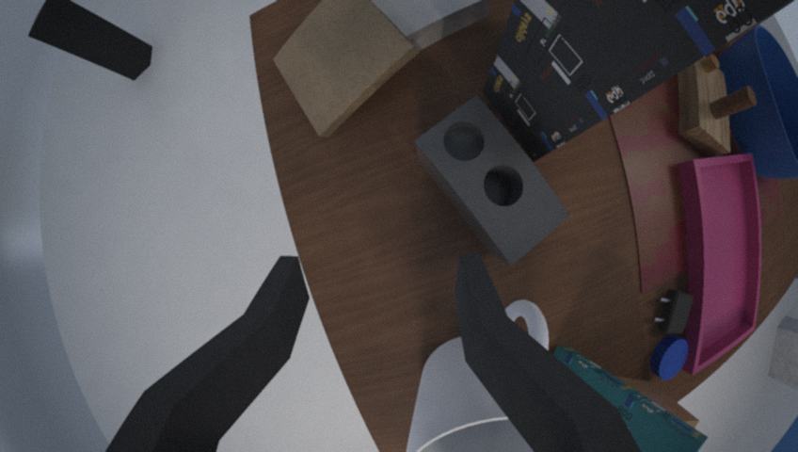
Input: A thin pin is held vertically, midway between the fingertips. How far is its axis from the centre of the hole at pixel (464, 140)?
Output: 7.5 cm
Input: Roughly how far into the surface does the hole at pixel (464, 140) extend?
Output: 1.0 cm
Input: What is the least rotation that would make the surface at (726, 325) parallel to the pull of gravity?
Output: 90 degrees
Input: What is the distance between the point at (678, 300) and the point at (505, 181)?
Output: 21.3 cm
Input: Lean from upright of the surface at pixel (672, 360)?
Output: 90 degrees
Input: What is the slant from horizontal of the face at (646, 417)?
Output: 69 degrees
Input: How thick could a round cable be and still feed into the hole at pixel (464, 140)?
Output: 2.3 cm
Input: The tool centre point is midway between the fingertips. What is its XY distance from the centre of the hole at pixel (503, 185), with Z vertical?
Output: 7.1 cm
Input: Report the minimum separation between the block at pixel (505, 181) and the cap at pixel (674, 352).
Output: 19.7 cm
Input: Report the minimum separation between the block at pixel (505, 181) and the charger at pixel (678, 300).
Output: 15.3 cm
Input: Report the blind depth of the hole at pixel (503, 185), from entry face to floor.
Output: 2.6 cm
